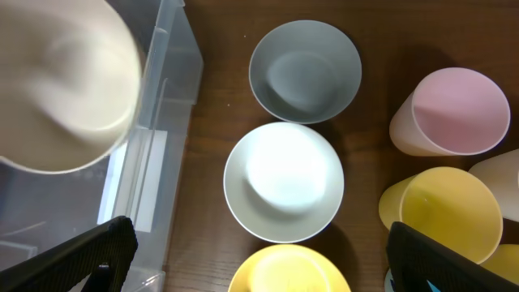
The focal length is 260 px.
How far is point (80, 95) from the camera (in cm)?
28.2
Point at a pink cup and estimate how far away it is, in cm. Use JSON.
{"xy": [451, 118], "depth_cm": 27.3}
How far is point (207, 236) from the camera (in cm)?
30.5
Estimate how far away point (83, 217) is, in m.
0.32
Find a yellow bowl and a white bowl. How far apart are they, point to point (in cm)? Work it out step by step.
Yellow bowl: at (287, 268), depth: about 28.6 cm
White bowl: at (284, 175), depth: about 30.4 cm
Gap in the image plane: about 9.9 cm
Depth gap = 30.4 - 28.6 = 1.8 cm
Distance = sqrt(gap in the image plane^2 + depth gap^2) = sqrt(9.9^2 + 1.8^2) = 10.1 cm
